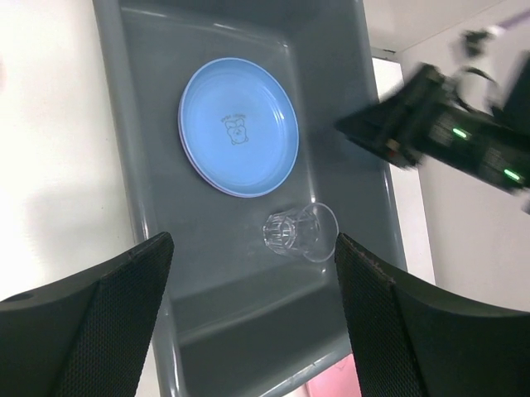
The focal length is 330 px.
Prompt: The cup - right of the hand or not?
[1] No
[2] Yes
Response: 2

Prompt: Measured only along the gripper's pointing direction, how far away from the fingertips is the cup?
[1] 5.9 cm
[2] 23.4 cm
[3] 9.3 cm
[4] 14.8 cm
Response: 2

